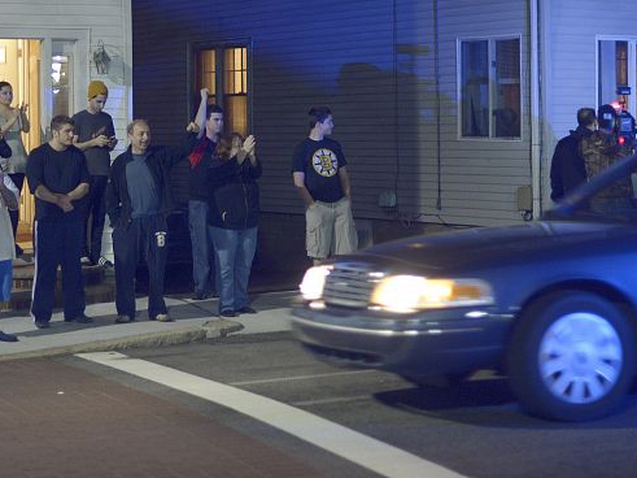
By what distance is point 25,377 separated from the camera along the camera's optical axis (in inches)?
438

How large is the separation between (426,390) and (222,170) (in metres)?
4.52

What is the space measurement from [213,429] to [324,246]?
5461 millimetres

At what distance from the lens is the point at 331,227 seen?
14.1 metres

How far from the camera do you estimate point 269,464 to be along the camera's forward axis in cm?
781

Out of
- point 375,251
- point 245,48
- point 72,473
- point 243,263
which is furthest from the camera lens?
point 245,48

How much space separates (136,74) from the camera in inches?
983

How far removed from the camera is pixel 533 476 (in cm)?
748

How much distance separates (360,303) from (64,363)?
3.60 meters

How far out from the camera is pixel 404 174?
20.3 meters

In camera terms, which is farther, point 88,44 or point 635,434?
point 88,44

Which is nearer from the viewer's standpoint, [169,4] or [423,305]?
[423,305]

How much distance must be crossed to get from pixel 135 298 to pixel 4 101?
2334 mm

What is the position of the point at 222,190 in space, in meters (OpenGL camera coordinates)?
(-0.85, 0.43, -13.94)

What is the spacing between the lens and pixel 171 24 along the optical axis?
2404 cm

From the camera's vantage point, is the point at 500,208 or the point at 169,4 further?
the point at 169,4

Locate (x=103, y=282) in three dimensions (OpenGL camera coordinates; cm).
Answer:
(-215, -43, -1563)

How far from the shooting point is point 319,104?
2152cm

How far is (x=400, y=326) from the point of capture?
28.3ft

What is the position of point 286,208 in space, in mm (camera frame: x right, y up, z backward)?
(-462, 435, -22327)

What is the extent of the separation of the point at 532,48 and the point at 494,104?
103 centimetres

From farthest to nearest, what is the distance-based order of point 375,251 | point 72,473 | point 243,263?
point 243,263
point 375,251
point 72,473

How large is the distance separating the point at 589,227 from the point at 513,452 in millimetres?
1852
